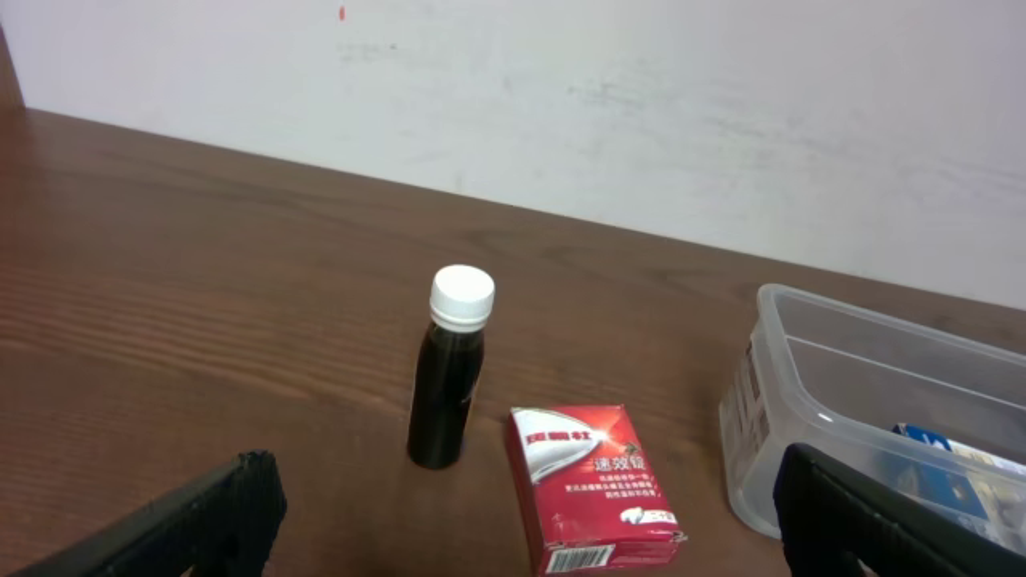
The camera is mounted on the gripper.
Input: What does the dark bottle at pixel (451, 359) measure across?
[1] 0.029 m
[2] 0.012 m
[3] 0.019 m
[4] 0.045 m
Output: 1
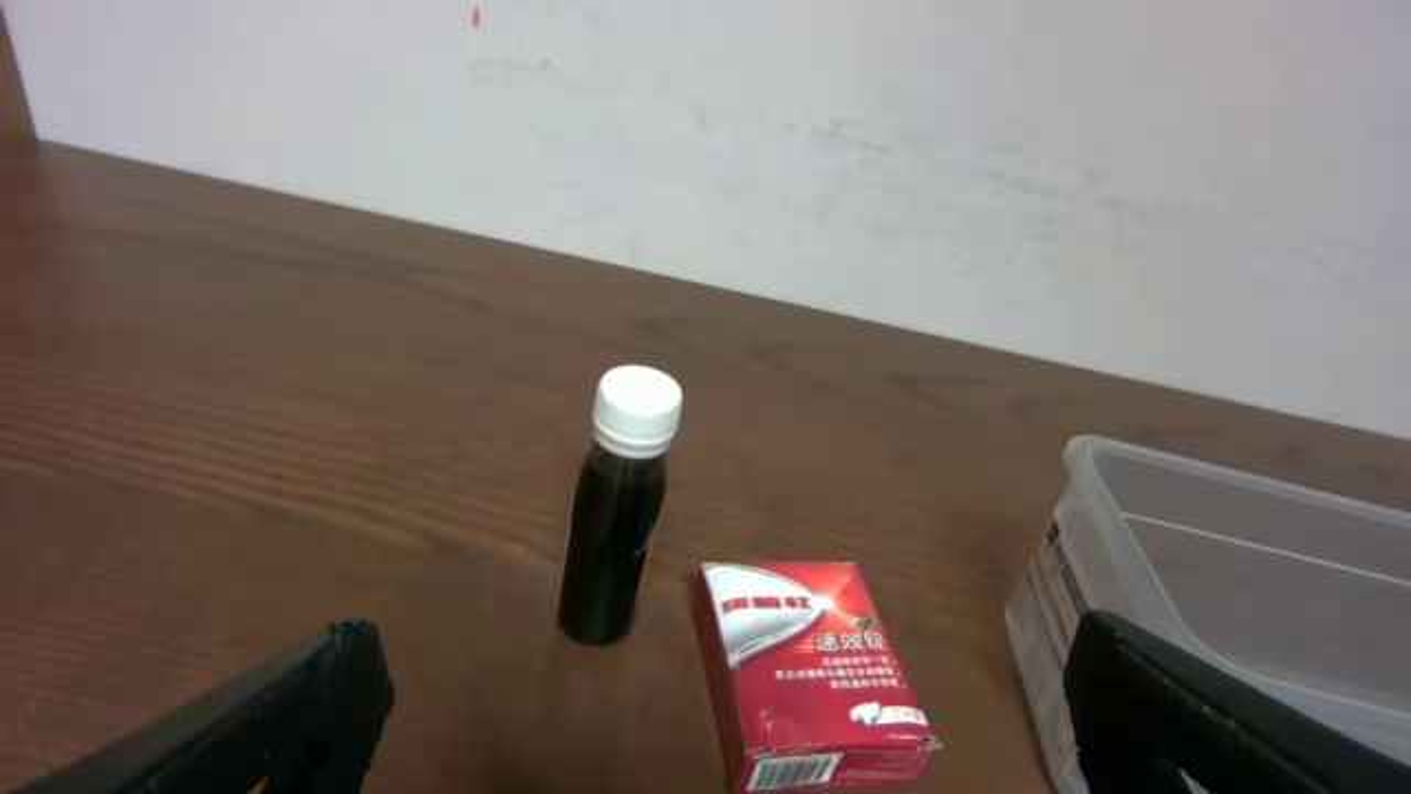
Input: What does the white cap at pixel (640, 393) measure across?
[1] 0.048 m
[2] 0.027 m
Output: 2
